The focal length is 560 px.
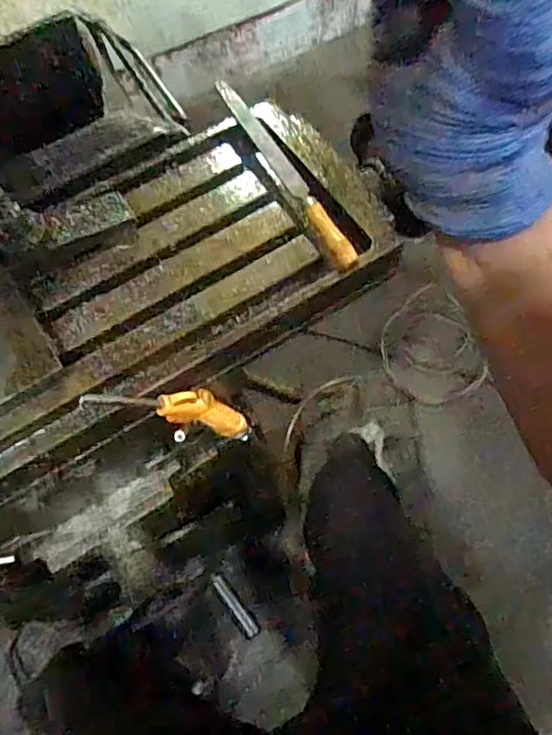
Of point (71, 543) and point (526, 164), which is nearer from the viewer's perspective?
point (526, 164)

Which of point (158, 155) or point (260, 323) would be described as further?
point (158, 155)

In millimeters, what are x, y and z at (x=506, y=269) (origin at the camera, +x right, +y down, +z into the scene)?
(91, -39, 220)

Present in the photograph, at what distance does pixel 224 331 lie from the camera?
51.8 centimetres

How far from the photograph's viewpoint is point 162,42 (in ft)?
5.381

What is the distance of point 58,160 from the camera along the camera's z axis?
22.15 inches

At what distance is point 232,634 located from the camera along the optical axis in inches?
24.50

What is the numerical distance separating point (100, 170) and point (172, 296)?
0.168 meters

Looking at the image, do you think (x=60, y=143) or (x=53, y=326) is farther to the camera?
(x=60, y=143)

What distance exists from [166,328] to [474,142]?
37.5 cm

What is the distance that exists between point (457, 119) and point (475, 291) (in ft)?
0.291

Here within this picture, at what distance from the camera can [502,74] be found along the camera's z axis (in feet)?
0.470

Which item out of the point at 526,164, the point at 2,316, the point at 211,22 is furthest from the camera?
the point at 211,22

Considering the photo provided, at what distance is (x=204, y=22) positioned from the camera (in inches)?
65.22

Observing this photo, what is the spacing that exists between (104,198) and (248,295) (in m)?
0.166

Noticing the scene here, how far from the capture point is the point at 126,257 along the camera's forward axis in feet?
1.781

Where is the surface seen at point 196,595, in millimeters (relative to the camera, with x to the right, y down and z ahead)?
(-90, 258, 631)

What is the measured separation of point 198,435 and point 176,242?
8.47 inches

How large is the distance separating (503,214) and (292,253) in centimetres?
34.9

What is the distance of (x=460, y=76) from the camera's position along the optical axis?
0.496 feet

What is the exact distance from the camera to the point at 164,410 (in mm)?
488

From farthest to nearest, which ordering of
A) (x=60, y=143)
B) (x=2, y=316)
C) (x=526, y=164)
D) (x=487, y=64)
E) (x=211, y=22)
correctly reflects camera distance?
1. (x=211, y=22)
2. (x=60, y=143)
3. (x=2, y=316)
4. (x=526, y=164)
5. (x=487, y=64)

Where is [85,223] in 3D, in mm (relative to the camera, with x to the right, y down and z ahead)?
(-175, -133, 513)
